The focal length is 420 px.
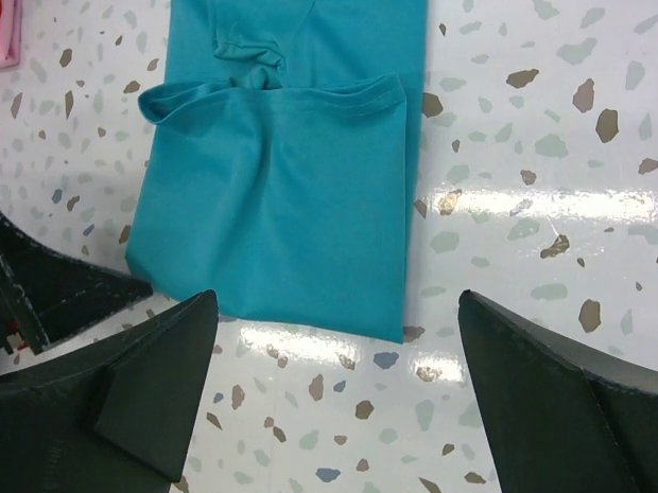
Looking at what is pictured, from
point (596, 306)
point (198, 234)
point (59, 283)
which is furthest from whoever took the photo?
point (198, 234)

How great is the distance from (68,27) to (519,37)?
41.0 cm

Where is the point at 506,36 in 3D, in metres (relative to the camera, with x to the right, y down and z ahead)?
(0.118, -0.139, 0.273)

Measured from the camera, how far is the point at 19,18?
16.99 inches

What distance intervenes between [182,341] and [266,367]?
0.746 feet

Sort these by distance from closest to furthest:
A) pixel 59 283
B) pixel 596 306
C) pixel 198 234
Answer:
pixel 596 306 → pixel 59 283 → pixel 198 234

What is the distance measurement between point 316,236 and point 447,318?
0.107 meters

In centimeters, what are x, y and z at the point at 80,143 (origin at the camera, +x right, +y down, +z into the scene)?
(-23.9, -9.9, 40.4)

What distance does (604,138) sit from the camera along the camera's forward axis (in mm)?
253

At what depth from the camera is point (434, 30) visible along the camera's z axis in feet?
0.949

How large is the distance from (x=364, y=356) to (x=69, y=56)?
0.398 m

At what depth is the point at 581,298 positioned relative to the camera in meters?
0.257

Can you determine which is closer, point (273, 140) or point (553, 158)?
point (553, 158)

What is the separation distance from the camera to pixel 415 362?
292 millimetres

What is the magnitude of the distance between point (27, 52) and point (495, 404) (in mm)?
532

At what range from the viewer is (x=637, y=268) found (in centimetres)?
24.6

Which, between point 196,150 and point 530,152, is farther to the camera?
point 196,150

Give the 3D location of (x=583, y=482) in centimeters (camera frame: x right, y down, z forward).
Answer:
(4.6, 4.3, 7.3)

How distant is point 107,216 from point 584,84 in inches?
15.64

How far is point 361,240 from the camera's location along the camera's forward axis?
0.285 m

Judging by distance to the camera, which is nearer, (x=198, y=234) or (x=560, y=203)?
(x=560, y=203)

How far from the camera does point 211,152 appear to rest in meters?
0.327

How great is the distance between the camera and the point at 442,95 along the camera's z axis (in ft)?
0.943
